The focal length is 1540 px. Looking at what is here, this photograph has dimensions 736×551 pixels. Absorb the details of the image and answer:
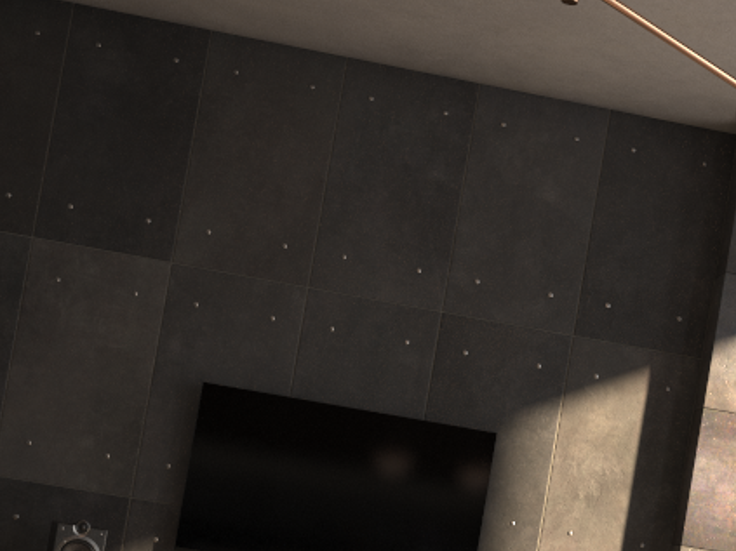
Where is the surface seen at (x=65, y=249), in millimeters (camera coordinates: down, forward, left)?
(-96, 6760, 1272)

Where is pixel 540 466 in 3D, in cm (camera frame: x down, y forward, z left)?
(83, 663, -75)

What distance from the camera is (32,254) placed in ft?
22.2

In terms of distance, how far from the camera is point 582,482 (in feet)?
21.7

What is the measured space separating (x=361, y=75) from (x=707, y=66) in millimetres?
3815

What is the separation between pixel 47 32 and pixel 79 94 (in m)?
0.29

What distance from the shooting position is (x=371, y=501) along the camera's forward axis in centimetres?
652

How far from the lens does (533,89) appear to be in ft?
22.4

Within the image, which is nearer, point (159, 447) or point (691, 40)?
point (691, 40)

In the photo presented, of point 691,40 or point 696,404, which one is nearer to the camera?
point 691,40

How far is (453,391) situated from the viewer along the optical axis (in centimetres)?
668

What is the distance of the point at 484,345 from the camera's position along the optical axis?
672 centimetres

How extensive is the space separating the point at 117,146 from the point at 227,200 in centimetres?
51

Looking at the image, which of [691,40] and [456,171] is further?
[456,171]

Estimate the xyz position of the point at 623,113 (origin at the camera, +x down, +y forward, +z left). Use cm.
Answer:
(-71, 689, -113)

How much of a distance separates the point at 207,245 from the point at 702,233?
2158 millimetres

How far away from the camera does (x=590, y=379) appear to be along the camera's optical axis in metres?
6.70

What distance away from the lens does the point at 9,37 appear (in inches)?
272

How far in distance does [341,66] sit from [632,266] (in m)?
1.53

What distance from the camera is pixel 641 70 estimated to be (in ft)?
20.7

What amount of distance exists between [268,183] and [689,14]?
6.75ft
